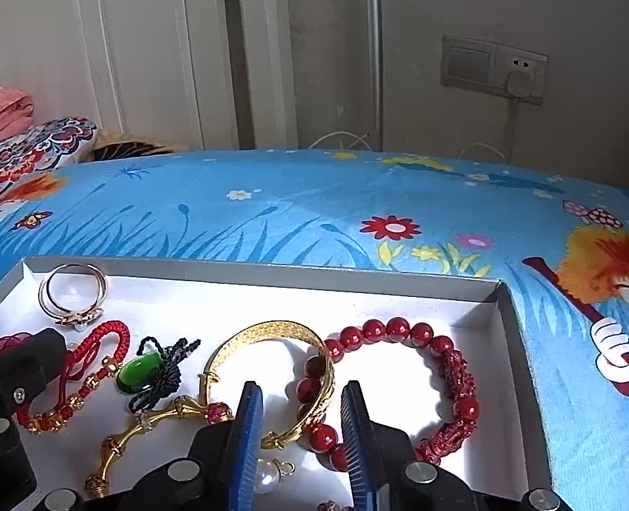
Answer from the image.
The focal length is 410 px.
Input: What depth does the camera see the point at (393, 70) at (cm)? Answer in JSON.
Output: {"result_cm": 63.5}
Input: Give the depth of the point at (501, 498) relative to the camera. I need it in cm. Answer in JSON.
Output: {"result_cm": 6.8}
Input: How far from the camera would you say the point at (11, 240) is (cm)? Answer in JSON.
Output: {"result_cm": 30.1}
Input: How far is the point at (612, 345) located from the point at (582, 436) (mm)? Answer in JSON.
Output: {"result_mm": 71}
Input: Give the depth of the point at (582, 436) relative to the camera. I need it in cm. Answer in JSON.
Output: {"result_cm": 14.1}
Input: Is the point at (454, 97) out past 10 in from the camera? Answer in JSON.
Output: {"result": true}
